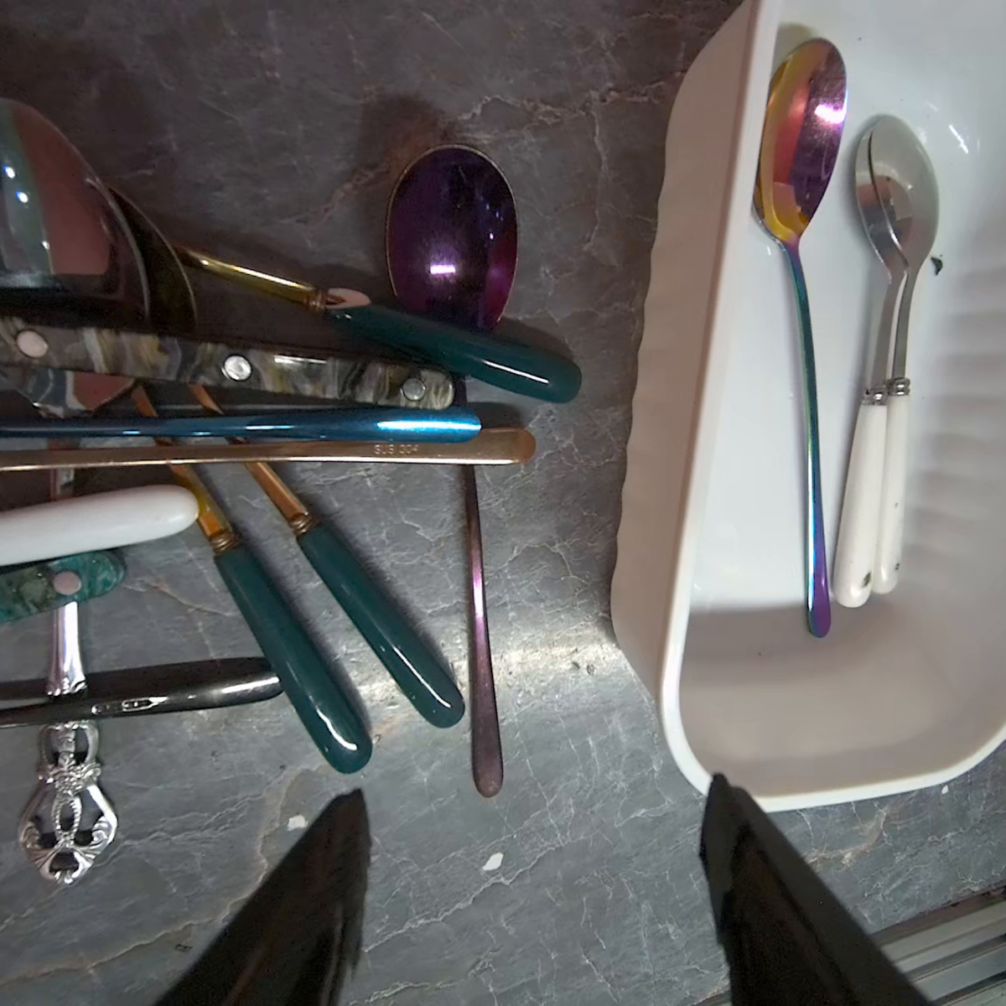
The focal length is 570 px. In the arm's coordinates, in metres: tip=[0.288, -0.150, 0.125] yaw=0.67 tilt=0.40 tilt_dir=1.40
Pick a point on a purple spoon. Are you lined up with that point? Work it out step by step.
Purple spoon: at (453, 215)
Where the gripper would land: (444, 585)
Gap right in the picture ≈ 0.003 m
Gap up in the picture ≈ 0.109 m
Picture right, in the arm's axes = (cos(yaw), sin(yaw)) = (cos(0.67), sin(0.67)) = (0.784, 0.621)
Picture up, in the arm's axes = (-sin(yaw), cos(yaw)) = (-0.621, 0.784)
Move = gap right * picture right + gap up * picture up = 0.003 * (0.784, 0.621) + 0.109 * (-0.621, 0.784) = (-0.065, 0.087) m
Goal = tip + move = (0.288, -0.150) + (-0.065, 0.087) = (0.223, -0.063) m
Distance to move = sqrt((-0.065)^2 + 0.087^2) = 0.109 m
Lined up (within 0.02 m)? 0.109 >= 0.02, so no
